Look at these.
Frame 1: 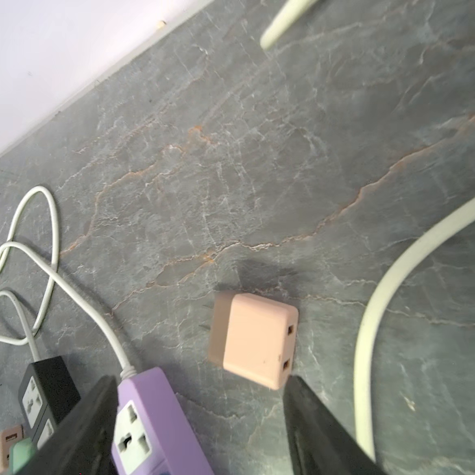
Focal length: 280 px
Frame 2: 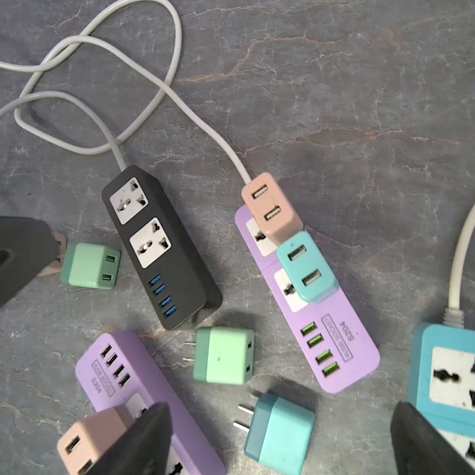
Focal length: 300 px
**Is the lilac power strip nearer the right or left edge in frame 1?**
left

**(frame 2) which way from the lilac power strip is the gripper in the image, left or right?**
left

